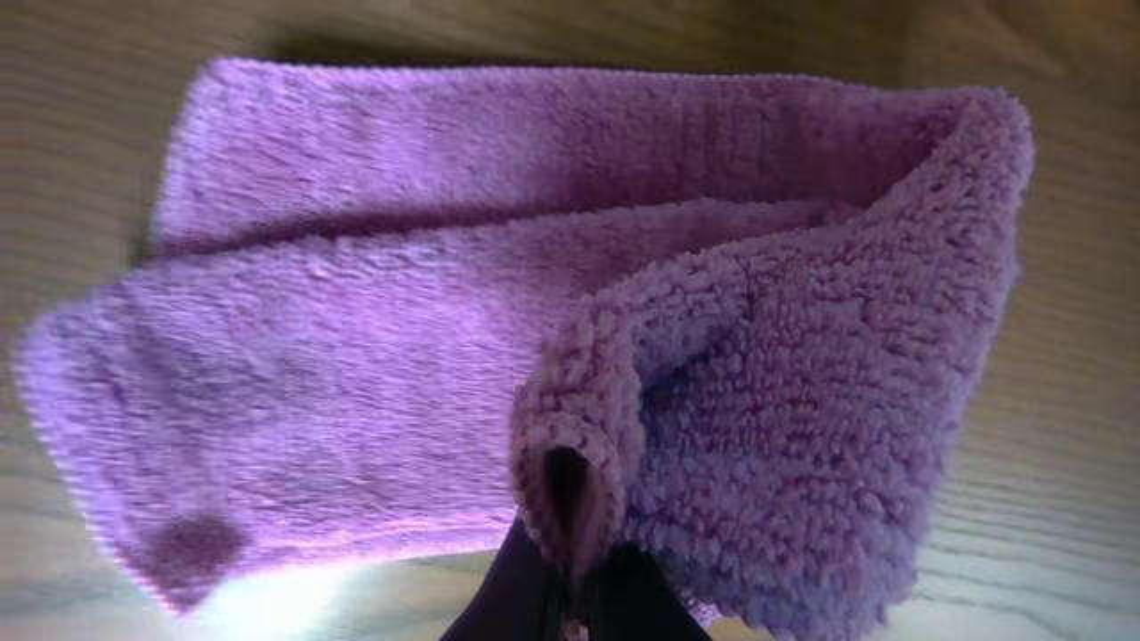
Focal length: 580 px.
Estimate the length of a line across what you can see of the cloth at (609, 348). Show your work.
Physical size ≈ 19.0 cm
Edges: (38, 321), (981, 367)
Apparent size = √((981 - 38)² + (367 - 321)²) = 944 px
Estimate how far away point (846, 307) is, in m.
0.096
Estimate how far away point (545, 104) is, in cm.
13.2
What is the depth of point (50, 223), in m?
0.128
